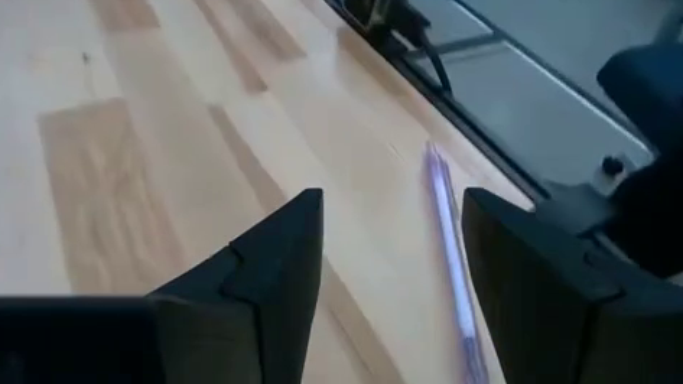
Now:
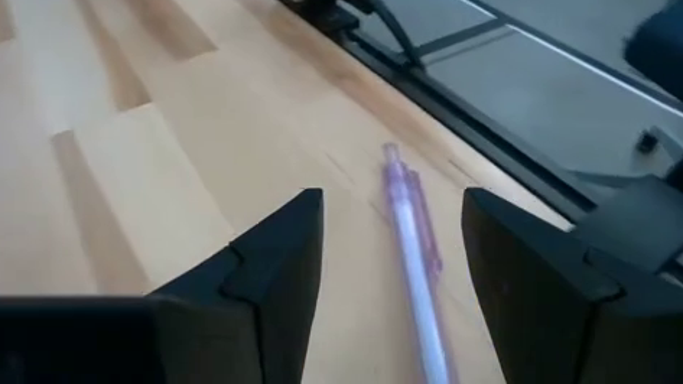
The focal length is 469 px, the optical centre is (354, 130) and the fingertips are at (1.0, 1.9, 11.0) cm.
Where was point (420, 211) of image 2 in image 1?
[450, 192]
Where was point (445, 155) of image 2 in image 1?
[463, 155]
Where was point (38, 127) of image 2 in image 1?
[196, 99]
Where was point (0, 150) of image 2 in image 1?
[177, 113]
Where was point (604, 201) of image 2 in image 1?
[553, 198]
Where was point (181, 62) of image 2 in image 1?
[283, 63]
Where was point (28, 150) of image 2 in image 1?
[195, 116]
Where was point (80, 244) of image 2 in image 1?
[247, 185]
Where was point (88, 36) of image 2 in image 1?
[212, 32]
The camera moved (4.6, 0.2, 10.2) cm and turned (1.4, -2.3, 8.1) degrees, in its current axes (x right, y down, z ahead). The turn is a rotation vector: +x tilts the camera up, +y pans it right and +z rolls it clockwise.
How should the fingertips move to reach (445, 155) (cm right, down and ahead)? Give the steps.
In image 1: (463, 155)
Lens distortion: small
Corrected for the turn = (463, 155) rotated by (-1.4, 2.3, -8.1) degrees = (486, 150)
Parallax in x = 486 - 445 = 41 px
Pixels from centre = 486 - 354 = 132 px
Depth = (focal length * move right - pixels from centre * move ahead) / parallax = (469 * 4.6 - 132 * 10.2) / 41 = (2157.4 - 1346.4) / 41 = 811 / 41 = 19.8 cm
Right of the camera = (x - centre x) * depth / focal length = (445 - 354) * 19.8 / 469 = 3.8 cm
Down from the camera = (y - centre y) * depth / focal length = (155 - 130) * 19.8 / 469 = 1.1 cm
Offset = (right, down, depth) - fingertips = (3.8, 1.1, 19.8) - (1.0, 1.9, 11.0) = (2.8, -0.8, 8.8) cm
If I closed now, would that point be between the fingertips? no
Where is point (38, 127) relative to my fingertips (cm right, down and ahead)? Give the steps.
In image 1: (196, 99)
Lens distortion: small
Corrected for the turn = (196, 99) rotated by (-1.4, 2.3, -8.1) degrees = (215, 132)
Parallax in x = 215 - 38 = 177 px
Pixels from centre = 215 - 354 = -139 px
Depth = (focal length * move right - pixels from centre * move ahead) / parallax = (469 * 4.6 - (-139) * 10.2) / 177 = (2157.4 - (-1417.8)) / 177 = 3575.2 / 177 = 20.2 cm
Right of the camera ~ -13.8 cm
Down from the camera ~ -0.1 cm
Offset = (right, down, depth) - fingertips = (-13.8, -0.1, 20.2) - (1.0, 1.9, 11.0) = (-14.8, -2.0, 9.2) cm
If I closed now, would that point be between the fingertips? no
